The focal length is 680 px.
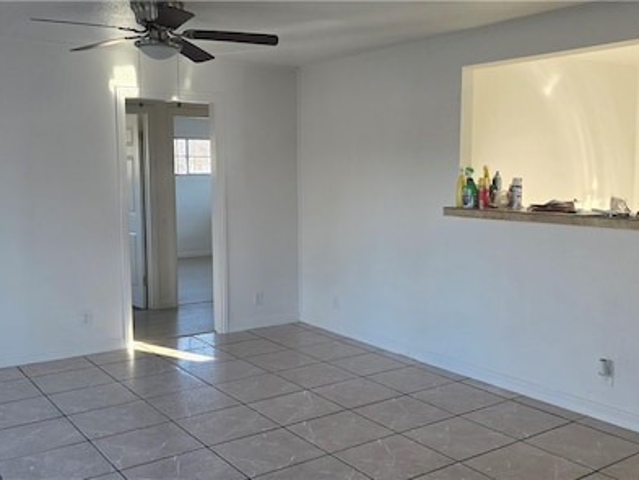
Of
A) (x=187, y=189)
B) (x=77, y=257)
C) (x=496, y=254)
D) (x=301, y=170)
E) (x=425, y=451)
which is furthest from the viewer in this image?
(x=187, y=189)

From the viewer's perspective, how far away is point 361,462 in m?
3.05

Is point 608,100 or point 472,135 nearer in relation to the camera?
point 472,135

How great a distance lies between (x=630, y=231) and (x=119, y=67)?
11.6 feet

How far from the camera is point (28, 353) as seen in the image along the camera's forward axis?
4.74m

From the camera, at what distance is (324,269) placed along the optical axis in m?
5.61

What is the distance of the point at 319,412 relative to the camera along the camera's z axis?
371 centimetres

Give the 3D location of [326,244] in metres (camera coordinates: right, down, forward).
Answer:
(0.06, 0.04, 5.56)

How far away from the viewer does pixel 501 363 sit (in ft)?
13.4

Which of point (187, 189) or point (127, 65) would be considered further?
point (187, 189)

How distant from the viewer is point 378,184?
16.3 ft

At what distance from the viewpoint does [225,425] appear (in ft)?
11.6

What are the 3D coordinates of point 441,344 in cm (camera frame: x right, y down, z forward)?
(82, 70, 453)

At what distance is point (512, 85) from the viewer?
189 inches

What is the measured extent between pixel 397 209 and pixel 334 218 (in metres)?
0.78

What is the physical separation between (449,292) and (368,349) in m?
0.92

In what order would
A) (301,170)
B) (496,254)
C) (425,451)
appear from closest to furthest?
1. (425,451)
2. (496,254)
3. (301,170)

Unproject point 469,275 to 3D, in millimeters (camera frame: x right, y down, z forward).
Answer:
(953, 228, 4261)

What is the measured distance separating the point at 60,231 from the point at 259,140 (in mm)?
1685

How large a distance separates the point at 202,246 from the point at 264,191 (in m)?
5.35

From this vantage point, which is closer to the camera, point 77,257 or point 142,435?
point 142,435

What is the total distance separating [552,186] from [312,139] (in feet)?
6.39

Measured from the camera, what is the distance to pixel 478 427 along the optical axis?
136 inches
